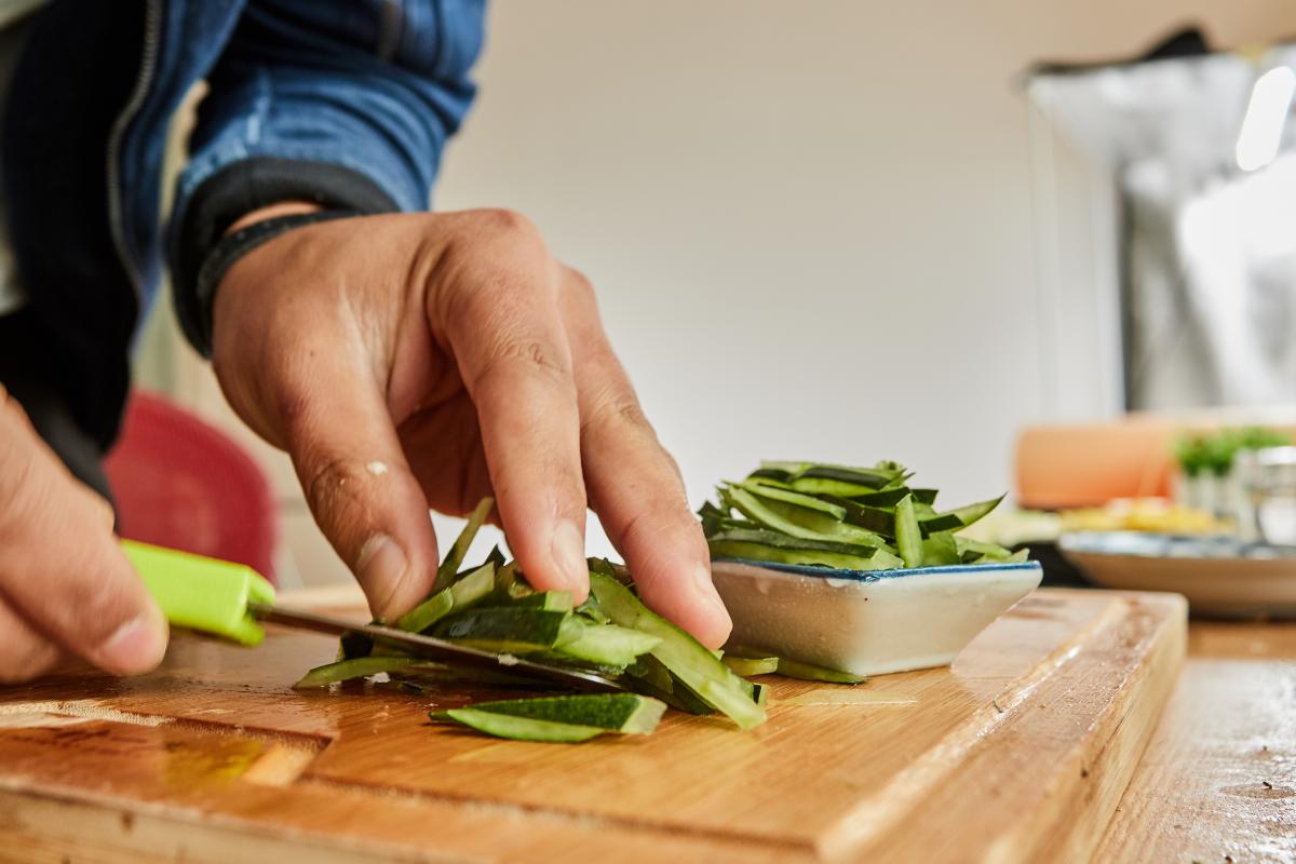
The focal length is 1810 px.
Please give distance of the pile of green strips seen at (552, 643) from the cucumber peel slice seen at (584, 712). Give it in inches. A rough figure will do. -> 1 inch.
Please tell me how long the cucumber peel slice seen at (584, 712) is. Give it in inches. A rough figure will do. -> 2 inches.
What is the maximum extent of the white ceramic dish seen at (867, 611) (inches)? A rough figure will do. -> 4 inches.
What's the depth to the black cuff seen at (242, 201) (inches)? A rough figure will do. -> 26 inches.
